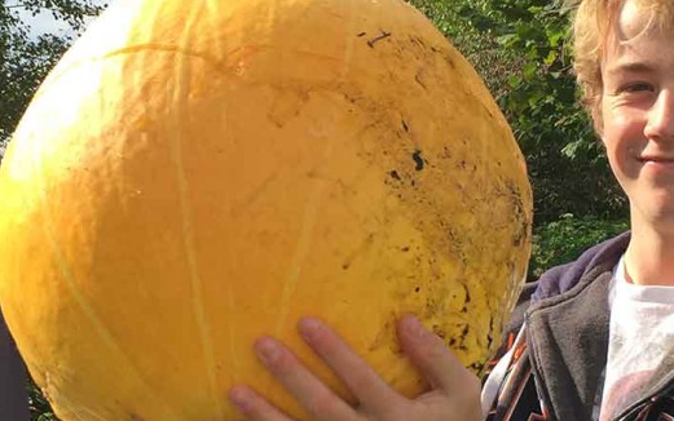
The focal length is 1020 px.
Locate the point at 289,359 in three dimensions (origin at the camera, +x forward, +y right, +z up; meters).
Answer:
(1.26, -0.06, -0.19)

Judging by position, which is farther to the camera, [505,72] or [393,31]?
[505,72]

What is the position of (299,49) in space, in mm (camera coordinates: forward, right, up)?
(1366, -51, 217)

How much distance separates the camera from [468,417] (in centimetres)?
137

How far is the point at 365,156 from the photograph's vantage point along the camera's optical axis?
1.30 metres

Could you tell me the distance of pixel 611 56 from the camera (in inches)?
93.9

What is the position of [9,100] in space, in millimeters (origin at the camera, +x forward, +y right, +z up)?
(12765, -4178, 1412)

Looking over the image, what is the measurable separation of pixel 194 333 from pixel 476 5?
8.11 metres

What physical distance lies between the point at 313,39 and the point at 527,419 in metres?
1.21

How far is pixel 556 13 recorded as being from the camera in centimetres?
709

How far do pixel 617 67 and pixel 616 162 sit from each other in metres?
0.21

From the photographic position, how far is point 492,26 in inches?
318

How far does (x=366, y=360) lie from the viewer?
51.3 inches

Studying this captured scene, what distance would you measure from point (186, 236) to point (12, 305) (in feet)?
1.10

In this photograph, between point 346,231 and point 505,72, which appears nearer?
point 346,231

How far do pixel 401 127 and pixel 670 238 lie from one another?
1.19 m

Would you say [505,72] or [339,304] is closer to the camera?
[339,304]

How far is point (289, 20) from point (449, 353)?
502 millimetres

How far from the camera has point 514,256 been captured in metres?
1.46

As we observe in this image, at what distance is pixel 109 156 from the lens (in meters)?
1.32

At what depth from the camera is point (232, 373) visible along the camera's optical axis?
1.28 metres
